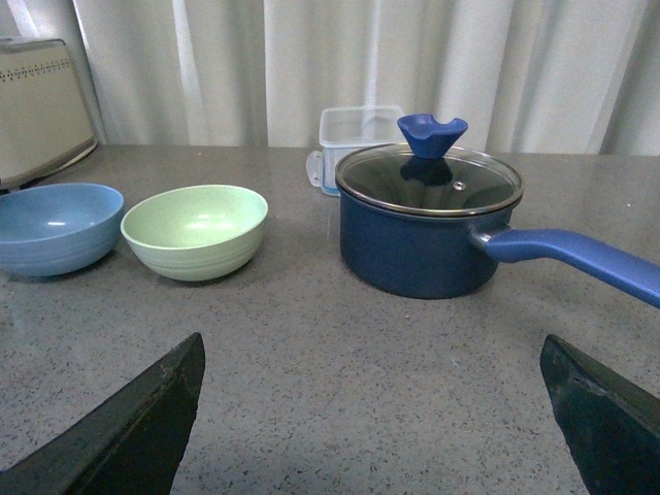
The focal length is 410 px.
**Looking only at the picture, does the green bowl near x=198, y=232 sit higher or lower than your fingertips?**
Higher.

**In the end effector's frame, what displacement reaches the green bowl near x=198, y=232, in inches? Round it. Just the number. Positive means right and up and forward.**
(-6, -5, 12)

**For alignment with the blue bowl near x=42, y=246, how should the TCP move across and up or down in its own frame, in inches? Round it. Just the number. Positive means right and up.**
(-10, -4)

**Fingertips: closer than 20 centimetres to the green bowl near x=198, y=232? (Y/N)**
N.

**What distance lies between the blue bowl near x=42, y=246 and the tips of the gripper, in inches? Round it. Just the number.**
14

